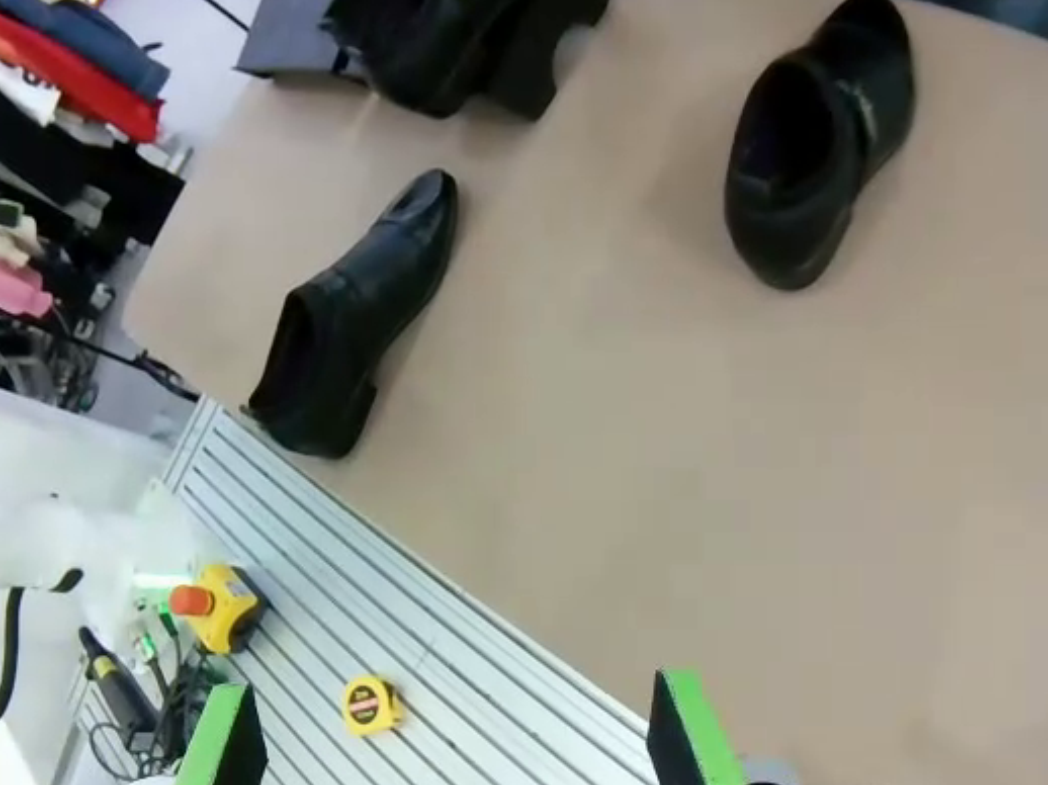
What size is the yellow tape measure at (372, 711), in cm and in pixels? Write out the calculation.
Actual size ≈ 5.9 cm
Edges: (365, 676), (378, 734)
Size in the image = √((378 − 365)² + (734 − 676)²) = 59 px
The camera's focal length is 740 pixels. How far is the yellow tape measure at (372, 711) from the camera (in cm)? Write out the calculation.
Depth = focal length × actual size ÷ size in the image = 740 × 5.9 ÷ 59 = 74.0 cm
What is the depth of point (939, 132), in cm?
39.5
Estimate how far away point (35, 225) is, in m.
1.527
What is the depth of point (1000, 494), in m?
0.345
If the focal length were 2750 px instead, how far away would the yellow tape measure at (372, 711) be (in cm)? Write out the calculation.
Depth = focal length × actual size ÷ size in the image = 2750 × 5.9 ÷ 59 = 275.0 cm
